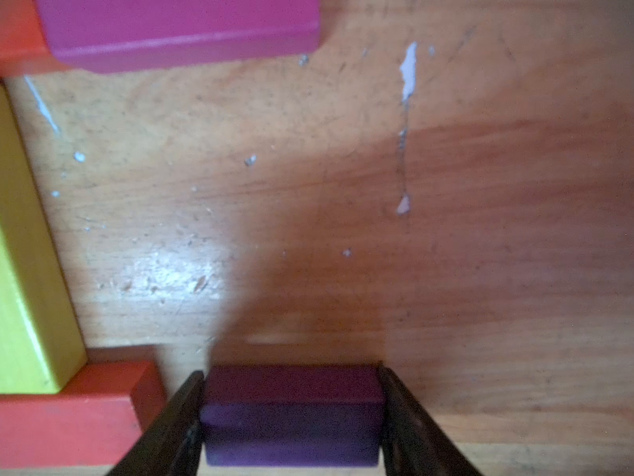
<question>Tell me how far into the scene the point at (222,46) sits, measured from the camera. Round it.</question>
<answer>6 centimeters.</answer>
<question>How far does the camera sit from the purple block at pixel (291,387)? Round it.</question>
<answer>The camera is 9 centimeters from the purple block at pixel (291,387).</answer>
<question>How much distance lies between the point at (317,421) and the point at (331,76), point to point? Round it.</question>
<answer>The distance is about 10 centimeters.</answer>
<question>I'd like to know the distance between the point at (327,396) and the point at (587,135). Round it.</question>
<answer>I'd say 10 centimeters.</answer>
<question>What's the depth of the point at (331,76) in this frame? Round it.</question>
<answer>It's roughly 7 centimeters from the lens.</answer>
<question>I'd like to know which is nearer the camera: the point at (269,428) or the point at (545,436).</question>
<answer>The point at (269,428) is closer to the camera.</answer>
